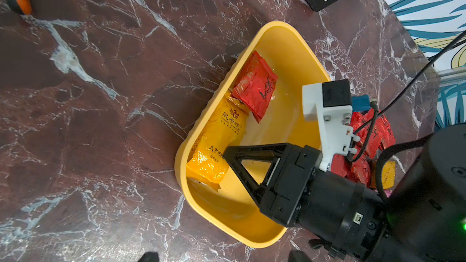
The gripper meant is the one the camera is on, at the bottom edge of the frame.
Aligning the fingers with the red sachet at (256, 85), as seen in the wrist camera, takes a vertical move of 2.0 centimeters up.
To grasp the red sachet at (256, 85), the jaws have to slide right.
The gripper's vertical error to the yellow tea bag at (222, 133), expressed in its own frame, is 2.2 centimeters down.
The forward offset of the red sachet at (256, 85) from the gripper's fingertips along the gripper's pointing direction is 22.0 centimeters.
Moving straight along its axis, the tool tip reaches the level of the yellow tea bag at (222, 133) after 17.1 centimeters.
